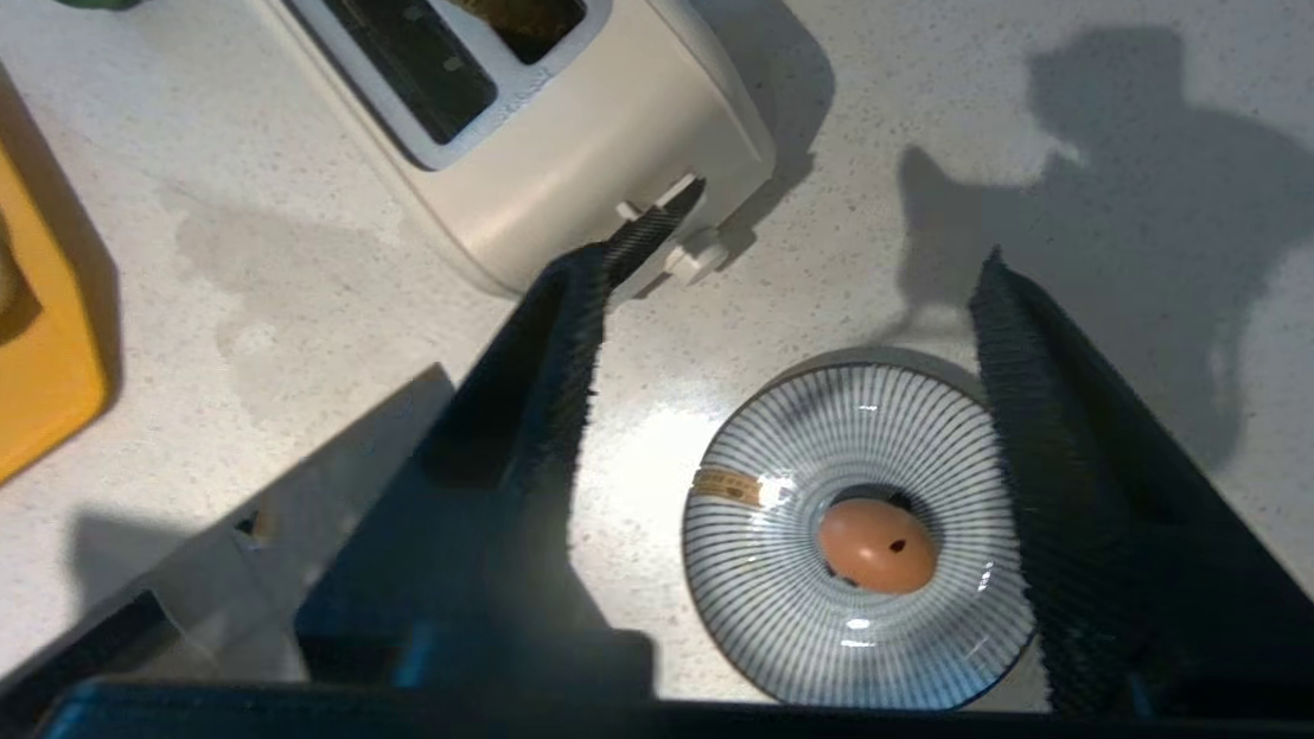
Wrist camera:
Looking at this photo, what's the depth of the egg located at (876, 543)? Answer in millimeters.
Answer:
332mm
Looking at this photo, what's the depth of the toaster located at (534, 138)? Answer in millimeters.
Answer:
267mm
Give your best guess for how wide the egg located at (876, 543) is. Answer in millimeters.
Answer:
52mm
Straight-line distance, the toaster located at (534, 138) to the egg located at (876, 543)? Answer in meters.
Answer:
0.219m
